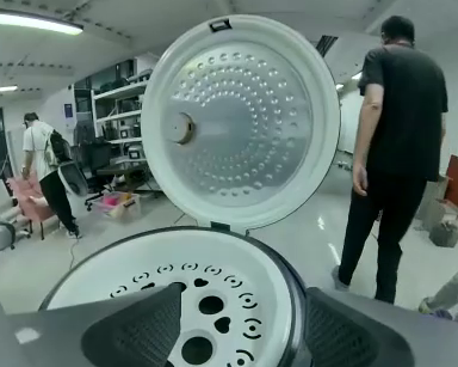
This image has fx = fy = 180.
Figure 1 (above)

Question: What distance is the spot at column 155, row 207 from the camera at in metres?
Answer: 2.642 m.

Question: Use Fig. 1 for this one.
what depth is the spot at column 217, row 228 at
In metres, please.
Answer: 0.234 m.

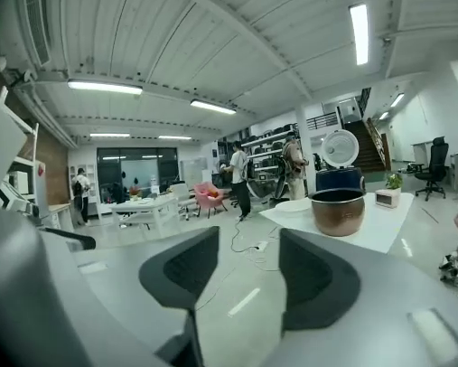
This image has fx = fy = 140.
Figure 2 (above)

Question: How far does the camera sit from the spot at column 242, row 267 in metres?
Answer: 1.381 m.

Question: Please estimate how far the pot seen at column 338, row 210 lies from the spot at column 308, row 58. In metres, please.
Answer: 2.753 m.

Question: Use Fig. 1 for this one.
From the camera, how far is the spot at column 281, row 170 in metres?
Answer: 0.203 m.

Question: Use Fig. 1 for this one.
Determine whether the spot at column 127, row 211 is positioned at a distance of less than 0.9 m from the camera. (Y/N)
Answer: N.

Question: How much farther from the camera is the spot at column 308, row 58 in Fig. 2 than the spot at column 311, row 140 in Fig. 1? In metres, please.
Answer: 1.347 m.

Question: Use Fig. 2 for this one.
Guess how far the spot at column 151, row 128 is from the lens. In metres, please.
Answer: 3.962 m.

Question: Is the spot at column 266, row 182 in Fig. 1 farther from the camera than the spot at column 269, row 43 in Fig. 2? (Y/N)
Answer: N.

